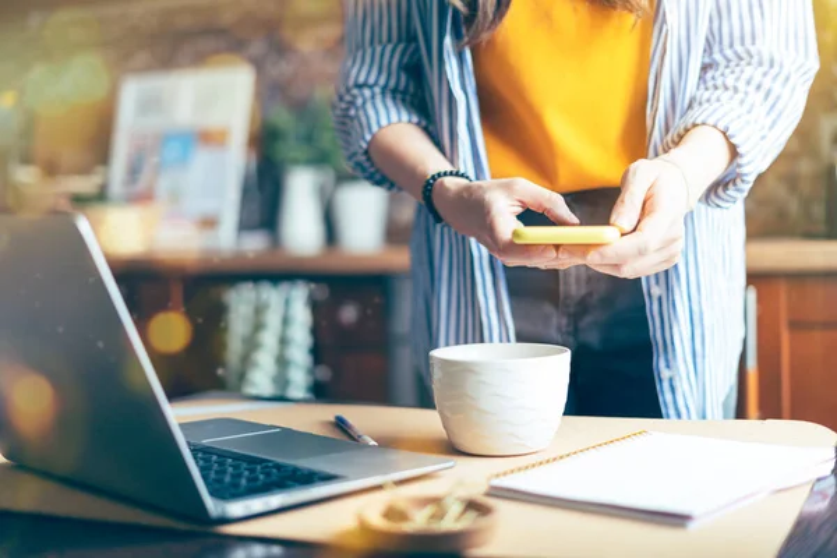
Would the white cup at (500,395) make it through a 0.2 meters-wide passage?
yes
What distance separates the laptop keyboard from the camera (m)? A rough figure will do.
1.2 meters
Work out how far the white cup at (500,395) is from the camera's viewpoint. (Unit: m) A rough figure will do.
1.3 meters
